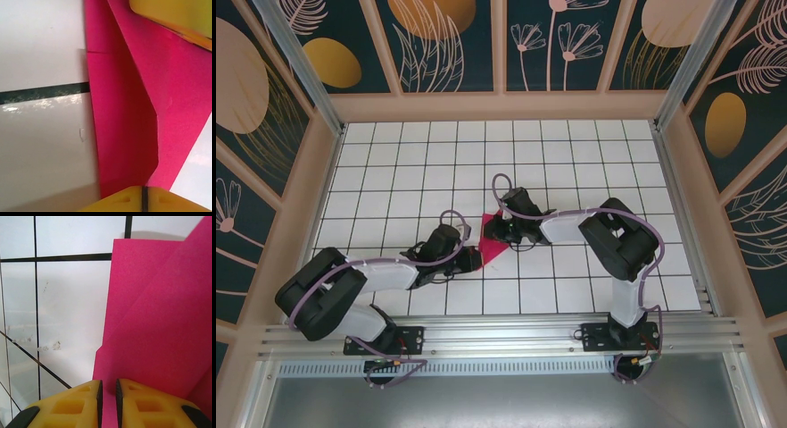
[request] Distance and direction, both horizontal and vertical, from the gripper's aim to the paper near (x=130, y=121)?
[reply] Left 0.006 metres and up 0.023 metres
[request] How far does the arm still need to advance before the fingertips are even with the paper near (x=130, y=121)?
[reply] About 0.020 metres
